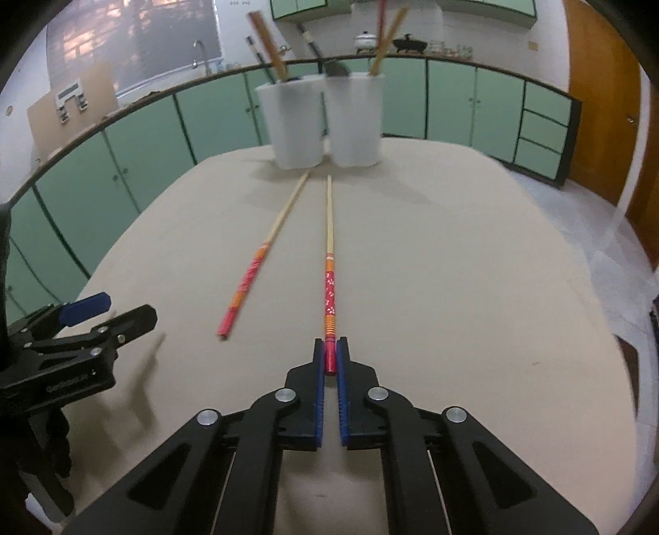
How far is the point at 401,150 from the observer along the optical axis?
337mm

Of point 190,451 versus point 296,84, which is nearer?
point 190,451

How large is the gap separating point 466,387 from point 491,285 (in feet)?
0.264

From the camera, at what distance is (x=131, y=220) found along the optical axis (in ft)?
3.303

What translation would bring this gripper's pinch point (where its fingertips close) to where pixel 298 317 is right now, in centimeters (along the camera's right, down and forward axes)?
(-2.1, -1.3, 2.6)

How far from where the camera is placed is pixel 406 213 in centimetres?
22.0

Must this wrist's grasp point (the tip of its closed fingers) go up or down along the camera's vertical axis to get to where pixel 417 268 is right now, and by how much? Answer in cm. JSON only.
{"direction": "up", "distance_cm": 4.5}

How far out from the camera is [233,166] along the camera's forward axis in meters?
0.365

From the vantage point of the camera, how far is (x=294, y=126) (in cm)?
26.3

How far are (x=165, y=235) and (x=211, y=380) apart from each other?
206mm

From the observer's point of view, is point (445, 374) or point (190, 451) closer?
point (190, 451)

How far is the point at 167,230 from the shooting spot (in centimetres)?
25.7

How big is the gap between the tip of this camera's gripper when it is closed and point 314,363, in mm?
30

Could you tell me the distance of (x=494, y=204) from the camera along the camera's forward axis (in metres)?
0.223

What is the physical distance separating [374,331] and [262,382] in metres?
0.070

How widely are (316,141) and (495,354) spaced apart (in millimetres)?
298

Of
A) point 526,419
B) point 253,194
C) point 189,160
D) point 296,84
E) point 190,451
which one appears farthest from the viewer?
point 189,160

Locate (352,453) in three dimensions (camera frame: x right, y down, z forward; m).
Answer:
(0.011, 0.081, 0.098)

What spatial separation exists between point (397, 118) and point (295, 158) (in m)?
1.916

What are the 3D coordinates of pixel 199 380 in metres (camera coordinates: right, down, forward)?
(-0.079, 0.061, 0.130)

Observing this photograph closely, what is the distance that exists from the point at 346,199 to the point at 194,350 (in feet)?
0.637

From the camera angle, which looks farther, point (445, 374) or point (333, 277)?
point (333, 277)

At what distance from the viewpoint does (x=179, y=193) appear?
33.3 centimetres

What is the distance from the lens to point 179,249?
0.738 ft

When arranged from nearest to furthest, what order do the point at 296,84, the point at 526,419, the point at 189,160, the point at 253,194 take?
1. the point at 526,419
2. the point at 296,84
3. the point at 253,194
4. the point at 189,160

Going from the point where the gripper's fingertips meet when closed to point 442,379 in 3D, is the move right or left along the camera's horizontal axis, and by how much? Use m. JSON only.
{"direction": "right", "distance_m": 0.059}

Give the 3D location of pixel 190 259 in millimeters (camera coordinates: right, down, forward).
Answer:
(-130, -19, 210)
